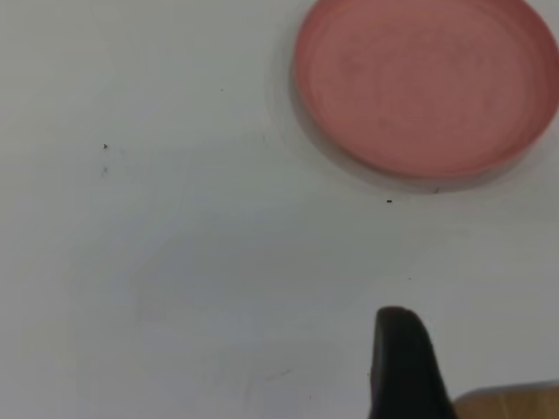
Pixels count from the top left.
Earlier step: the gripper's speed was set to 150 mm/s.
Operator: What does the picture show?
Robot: A round, reddish-pink plate sits on a pale, marked surface, with a dark gripper finger reaching in from the bottom.
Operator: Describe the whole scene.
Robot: A reddish-pink plate lies near the top right of a pale surface with a few small dark marks and scuffs. A dark gripper finger comes in from the bottom edge, and a brownish area shows in the bottom-right corner. Much of the surface on the left is bare.
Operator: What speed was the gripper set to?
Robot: 150 mm/s
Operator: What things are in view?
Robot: A reddish-pink plate, a pale tabletop, a dark gripper finger and a brownish area in the bottom-right corner.
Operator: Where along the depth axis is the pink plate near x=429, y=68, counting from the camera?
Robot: Approximately 52.4 centimeters.
